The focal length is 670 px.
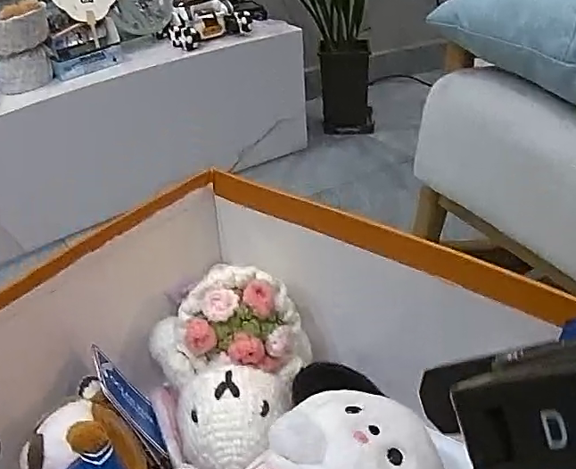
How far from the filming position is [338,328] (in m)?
0.357

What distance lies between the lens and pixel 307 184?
58.67 inches

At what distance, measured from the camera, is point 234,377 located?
314 mm

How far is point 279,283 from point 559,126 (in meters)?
0.478

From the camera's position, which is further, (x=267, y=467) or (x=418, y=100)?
(x=418, y=100)

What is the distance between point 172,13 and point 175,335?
1.271 meters

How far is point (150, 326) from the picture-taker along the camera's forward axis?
36.5cm

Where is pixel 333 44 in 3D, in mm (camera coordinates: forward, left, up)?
(1645, -106, 484)

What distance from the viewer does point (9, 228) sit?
50.38 inches

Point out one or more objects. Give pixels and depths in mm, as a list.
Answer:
- orange bin [45,271]: 298 mm

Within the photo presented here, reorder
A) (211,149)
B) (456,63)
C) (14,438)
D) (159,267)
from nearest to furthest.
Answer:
(14,438)
(159,267)
(456,63)
(211,149)

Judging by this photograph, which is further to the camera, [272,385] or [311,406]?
[272,385]

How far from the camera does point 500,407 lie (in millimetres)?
109

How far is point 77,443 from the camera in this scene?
25.0 centimetres

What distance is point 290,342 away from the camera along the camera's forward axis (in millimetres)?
337

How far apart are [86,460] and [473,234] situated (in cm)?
94.6

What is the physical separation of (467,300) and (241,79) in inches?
48.97

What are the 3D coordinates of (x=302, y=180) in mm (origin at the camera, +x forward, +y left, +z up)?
(1513, -32, 124)
